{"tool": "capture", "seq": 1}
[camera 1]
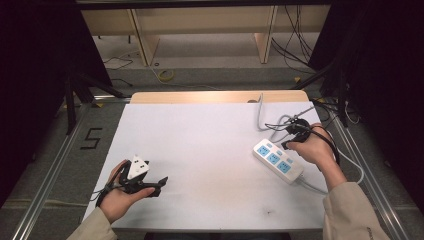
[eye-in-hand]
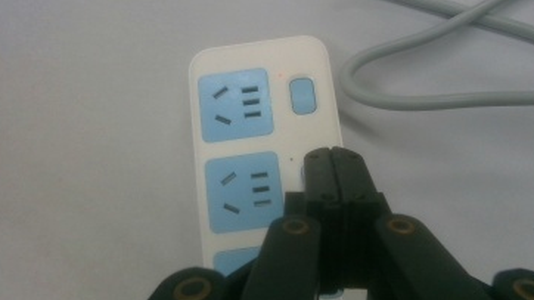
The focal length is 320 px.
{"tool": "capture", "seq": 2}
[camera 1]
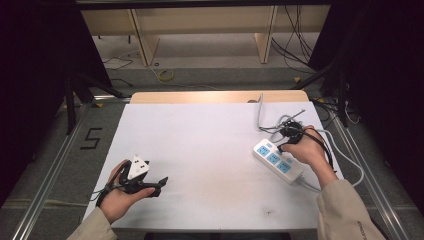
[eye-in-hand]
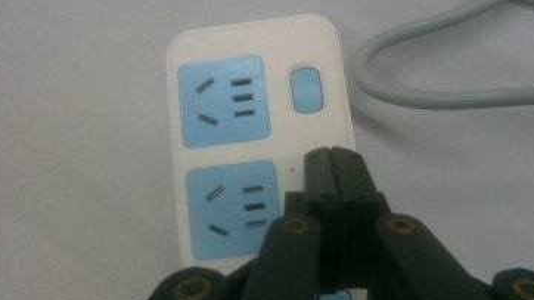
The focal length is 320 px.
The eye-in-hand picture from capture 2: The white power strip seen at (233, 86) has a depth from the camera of 125 mm.
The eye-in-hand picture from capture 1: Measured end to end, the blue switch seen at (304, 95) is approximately 18 mm.
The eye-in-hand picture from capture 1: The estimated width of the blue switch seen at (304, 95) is 12 mm.
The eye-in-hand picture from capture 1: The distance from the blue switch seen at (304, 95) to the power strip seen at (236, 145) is 40 mm.
